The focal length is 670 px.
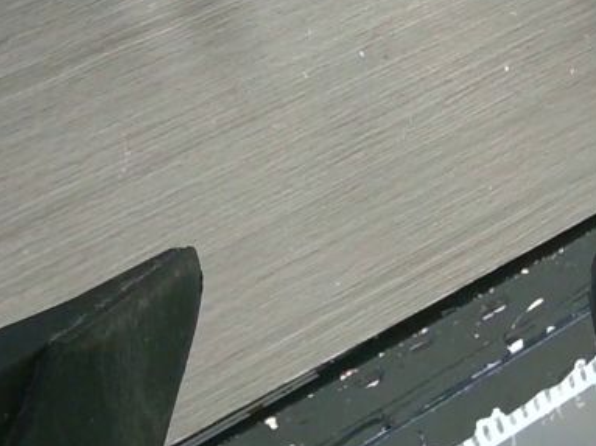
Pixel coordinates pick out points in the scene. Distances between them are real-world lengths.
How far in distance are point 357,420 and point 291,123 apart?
0.209 metres

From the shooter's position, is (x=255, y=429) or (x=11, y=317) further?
(x=255, y=429)

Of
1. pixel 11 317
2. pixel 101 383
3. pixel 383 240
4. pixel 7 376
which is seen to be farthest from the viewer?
pixel 383 240

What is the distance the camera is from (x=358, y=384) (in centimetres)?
45.0

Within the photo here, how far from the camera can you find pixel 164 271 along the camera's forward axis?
0.135 meters

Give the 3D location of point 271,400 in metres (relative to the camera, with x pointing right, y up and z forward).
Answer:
(-0.014, -0.111, 0.438)

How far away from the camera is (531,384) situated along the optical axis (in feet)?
1.592

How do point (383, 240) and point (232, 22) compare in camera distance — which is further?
point (383, 240)

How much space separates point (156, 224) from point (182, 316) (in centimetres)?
24.3

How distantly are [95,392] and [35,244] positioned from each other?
28.3 centimetres

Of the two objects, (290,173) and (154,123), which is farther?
(290,173)

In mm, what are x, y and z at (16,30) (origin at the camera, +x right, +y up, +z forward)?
(-130, 91, 333)

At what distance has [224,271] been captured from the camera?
400 mm

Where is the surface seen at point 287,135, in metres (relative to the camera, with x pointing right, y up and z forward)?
(-0.005, 0.049, 0.380)

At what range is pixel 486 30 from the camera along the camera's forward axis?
0.386 metres

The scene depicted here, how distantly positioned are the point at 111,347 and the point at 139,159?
0.266 m

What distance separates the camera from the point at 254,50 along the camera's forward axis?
36.0 centimetres

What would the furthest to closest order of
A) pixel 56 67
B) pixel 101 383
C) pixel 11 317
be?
pixel 11 317 → pixel 56 67 → pixel 101 383

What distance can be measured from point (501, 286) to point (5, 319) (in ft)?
0.981

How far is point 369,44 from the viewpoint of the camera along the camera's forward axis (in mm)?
373

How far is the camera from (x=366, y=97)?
0.383 m

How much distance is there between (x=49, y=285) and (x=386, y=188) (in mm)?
192

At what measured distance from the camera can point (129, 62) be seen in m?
0.349
